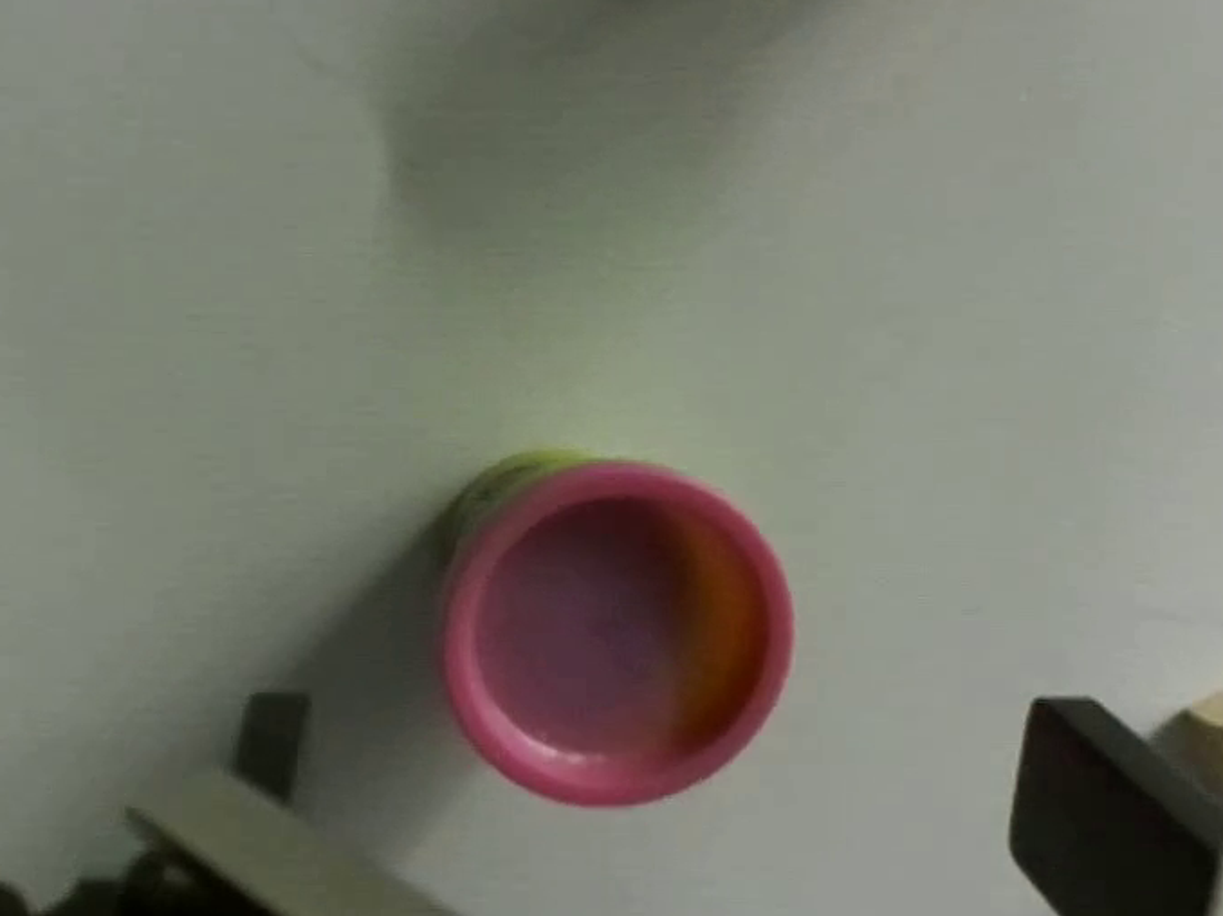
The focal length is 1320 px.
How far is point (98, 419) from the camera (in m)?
0.221
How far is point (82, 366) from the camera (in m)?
0.218
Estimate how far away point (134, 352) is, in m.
0.219
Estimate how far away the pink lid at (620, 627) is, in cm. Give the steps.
Actual size: about 4.8 cm
Edge pixels: (489, 759), (737, 511)
Apparent size = sqrt((737 - 489)^2 + (759 - 511)^2) = 351 px
Distance from the camera = focal length * actual size / apparent size = 1320 * 4.8 / 351 = 18.1 cm
